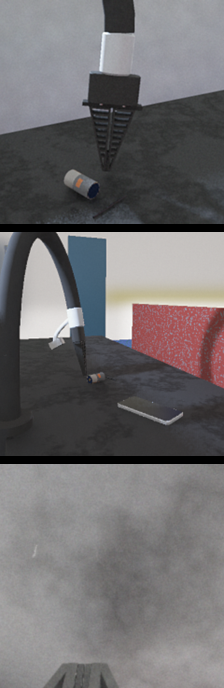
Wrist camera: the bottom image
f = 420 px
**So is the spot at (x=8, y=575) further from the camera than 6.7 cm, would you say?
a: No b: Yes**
b

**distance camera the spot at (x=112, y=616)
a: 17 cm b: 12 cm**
b

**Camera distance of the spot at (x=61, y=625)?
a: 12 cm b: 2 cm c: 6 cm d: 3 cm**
a

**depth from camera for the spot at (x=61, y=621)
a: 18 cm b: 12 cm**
b

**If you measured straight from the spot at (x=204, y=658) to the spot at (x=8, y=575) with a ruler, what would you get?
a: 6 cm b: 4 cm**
a

